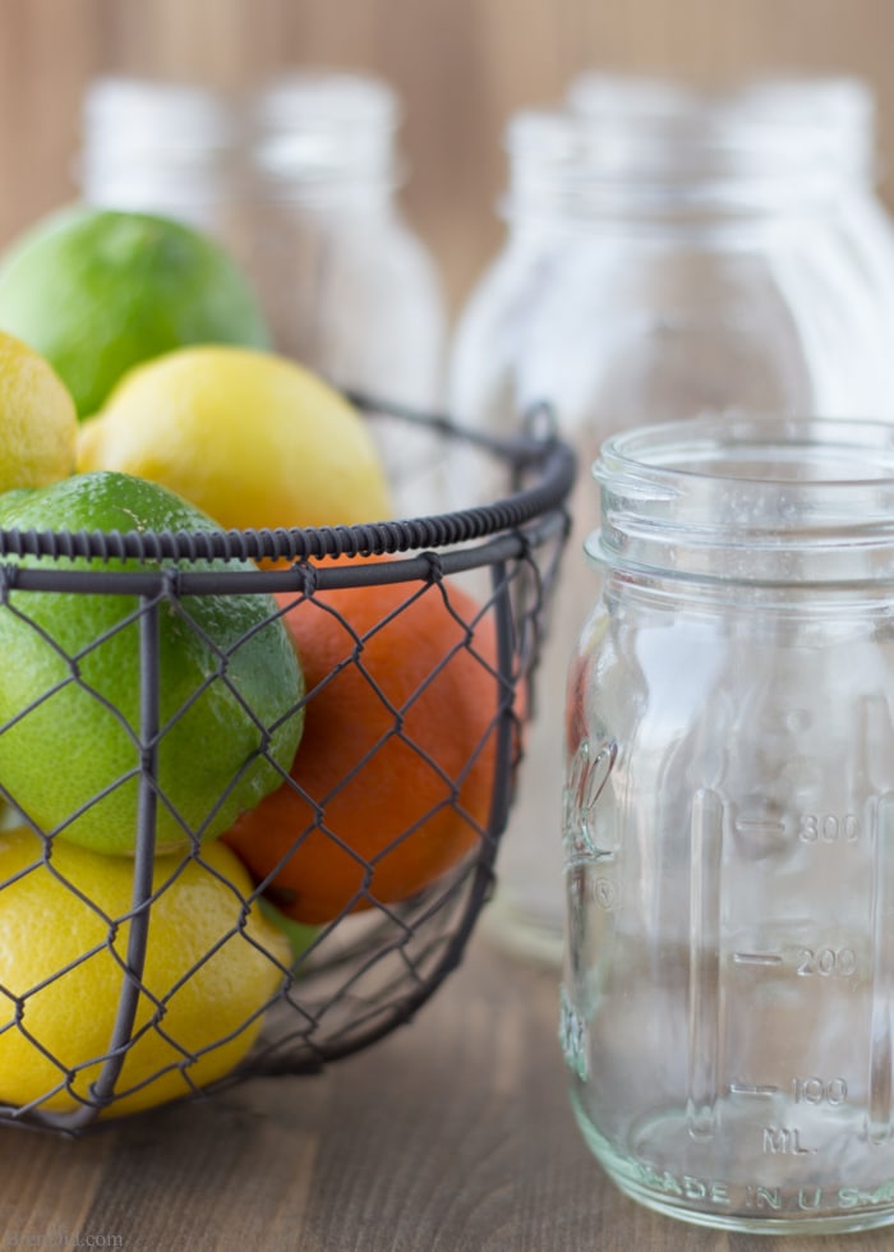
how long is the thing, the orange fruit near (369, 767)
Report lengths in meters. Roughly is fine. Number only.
0.07
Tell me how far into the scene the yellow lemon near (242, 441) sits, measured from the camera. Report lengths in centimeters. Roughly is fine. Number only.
53
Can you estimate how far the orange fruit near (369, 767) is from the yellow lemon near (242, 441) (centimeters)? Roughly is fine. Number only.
8
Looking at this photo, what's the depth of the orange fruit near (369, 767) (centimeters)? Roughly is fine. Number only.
49
